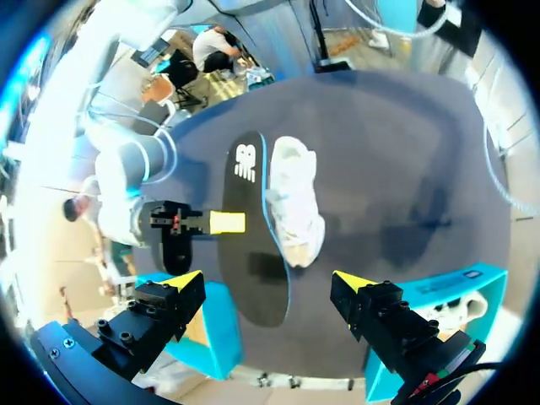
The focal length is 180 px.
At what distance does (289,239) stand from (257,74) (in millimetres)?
1214

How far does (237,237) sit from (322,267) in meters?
0.273

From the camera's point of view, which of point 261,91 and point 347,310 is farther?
point 261,91

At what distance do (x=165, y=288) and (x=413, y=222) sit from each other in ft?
1.534

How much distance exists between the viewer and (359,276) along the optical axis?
36.0cm

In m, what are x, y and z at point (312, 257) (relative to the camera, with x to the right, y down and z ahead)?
(0.093, 0.108, 0.361)

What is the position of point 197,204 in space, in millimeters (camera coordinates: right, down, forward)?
(-236, -7, 564)

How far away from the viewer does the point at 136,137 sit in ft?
0.988

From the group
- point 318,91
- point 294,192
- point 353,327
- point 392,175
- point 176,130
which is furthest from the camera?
point 176,130

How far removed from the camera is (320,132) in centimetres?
43.3

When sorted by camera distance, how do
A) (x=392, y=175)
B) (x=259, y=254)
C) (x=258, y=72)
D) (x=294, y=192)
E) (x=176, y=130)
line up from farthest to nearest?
(x=258, y=72), (x=176, y=130), (x=392, y=175), (x=294, y=192), (x=259, y=254)

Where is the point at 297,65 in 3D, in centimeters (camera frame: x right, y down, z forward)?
(14.1, -69.3, 66.5)

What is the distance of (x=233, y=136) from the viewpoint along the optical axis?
0.538 m

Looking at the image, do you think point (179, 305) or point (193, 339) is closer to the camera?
point (179, 305)

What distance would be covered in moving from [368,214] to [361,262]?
0.373 feet

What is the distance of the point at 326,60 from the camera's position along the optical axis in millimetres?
867

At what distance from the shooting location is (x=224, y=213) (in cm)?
20.5

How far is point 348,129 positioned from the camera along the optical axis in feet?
1.326

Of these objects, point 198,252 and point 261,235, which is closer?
point 261,235

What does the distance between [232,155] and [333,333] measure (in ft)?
1.566

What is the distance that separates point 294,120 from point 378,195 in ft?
1.004

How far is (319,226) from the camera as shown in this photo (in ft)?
1.246

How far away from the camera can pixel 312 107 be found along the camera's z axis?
1.469 feet
